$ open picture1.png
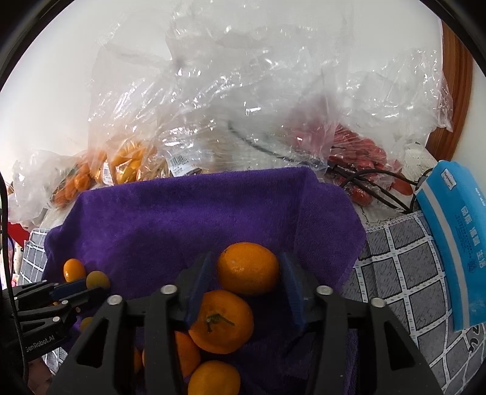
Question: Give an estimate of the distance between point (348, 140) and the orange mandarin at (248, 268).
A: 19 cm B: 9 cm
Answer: A

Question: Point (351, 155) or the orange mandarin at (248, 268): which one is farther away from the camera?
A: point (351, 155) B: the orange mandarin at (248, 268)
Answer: A

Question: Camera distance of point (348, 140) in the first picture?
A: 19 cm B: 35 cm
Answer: A

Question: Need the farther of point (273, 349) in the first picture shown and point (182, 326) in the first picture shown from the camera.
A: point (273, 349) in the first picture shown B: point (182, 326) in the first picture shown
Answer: A

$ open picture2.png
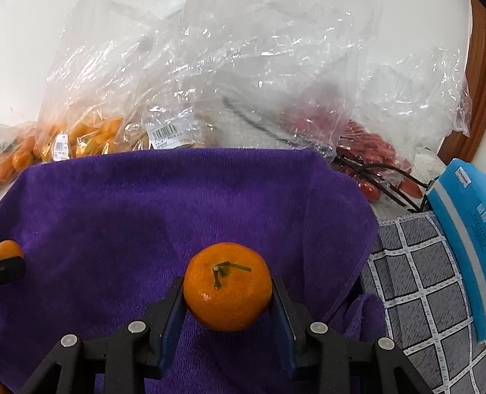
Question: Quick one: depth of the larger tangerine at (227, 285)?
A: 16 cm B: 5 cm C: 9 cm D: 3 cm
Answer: C

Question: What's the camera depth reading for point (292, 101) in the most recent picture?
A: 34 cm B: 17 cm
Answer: B

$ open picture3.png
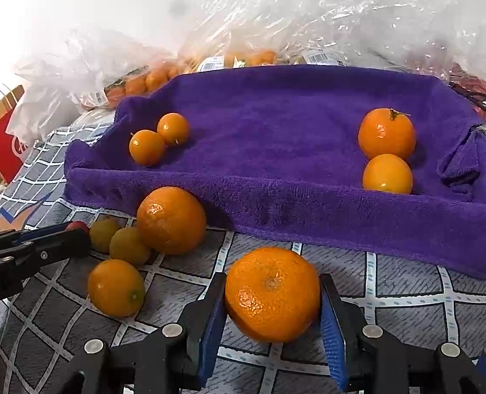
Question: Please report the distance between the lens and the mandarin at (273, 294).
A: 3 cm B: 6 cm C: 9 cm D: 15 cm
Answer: C

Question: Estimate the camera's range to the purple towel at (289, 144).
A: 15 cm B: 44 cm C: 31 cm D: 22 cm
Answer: D

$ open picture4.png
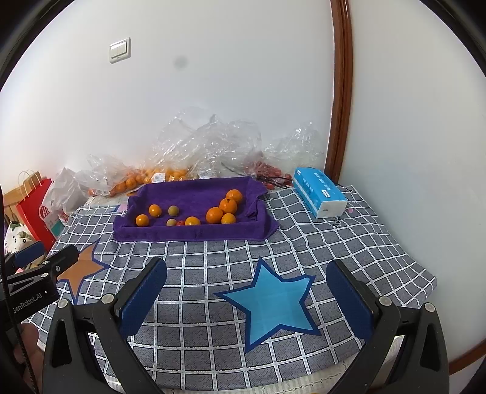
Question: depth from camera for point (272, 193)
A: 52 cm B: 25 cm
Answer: A

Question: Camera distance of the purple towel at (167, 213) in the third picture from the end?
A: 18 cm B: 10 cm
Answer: A

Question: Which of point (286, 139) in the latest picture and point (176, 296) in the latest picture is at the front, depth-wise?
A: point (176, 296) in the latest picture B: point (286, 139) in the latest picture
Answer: A

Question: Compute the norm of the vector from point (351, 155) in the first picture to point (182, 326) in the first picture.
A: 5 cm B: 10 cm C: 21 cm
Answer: C

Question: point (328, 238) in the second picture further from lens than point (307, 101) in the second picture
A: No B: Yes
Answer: A

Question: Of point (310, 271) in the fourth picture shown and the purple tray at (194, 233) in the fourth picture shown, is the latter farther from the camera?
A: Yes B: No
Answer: A

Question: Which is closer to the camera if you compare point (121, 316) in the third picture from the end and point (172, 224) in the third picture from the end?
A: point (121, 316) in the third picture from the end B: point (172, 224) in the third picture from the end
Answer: A

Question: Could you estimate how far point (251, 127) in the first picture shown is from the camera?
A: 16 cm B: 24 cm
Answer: A

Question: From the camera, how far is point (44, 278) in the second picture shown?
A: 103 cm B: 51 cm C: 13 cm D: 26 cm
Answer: C

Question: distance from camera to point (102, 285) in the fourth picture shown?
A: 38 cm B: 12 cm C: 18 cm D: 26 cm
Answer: D

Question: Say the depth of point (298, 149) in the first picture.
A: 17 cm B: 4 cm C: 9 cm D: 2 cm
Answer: A

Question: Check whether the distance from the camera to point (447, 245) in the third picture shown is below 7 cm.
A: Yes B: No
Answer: B

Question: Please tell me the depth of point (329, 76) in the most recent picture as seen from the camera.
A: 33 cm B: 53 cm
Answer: B

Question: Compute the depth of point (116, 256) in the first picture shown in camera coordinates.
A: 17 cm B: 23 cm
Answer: A

